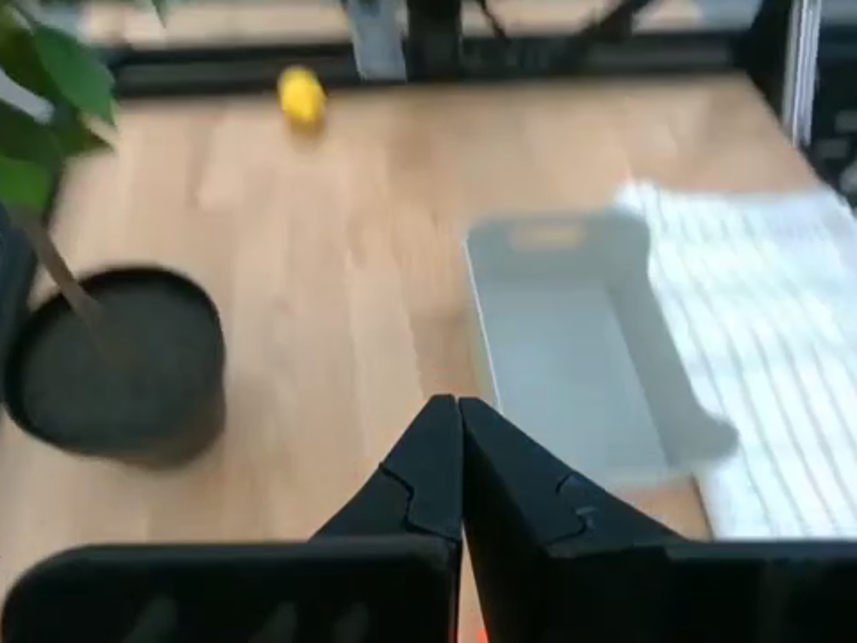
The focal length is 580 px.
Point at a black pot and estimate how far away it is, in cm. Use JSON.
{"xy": [129, 404], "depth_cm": 31.8}
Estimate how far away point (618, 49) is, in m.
0.644
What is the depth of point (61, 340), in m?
0.339
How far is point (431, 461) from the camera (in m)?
0.078
